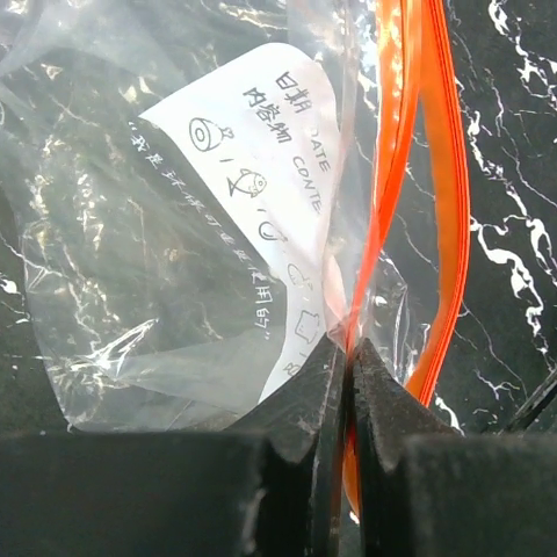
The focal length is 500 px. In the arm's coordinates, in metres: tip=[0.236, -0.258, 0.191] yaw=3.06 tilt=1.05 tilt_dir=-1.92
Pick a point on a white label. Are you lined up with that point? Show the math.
White label: at (250, 121)
Spot straight below the gripper: (232, 342)
Offset right in the image ~ 0.006 m
Offset up in the image ~ 0.140 m
Image right, in the arm's axes = (cos(yaw), sin(yaw)) = (cos(3.06), sin(3.06)) = (-0.997, 0.082)
Image up, in the arm's axes = (-sin(yaw), cos(yaw)) = (-0.082, -0.997)
Move = offset right * image right + offset up * image up = 0.006 * (-0.997, 0.082) + 0.140 * (-0.082, -0.997) = (-0.017, -0.139) m
New position = tip + move = (0.236, -0.258) + (-0.017, -0.139) = (0.219, -0.397) m
Length of the move = sqrt((-0.017)**2 + (-0.139)**2) = 0.140 m
Lined up (within 0.02 m)? 0.140 >= 0.02, so no
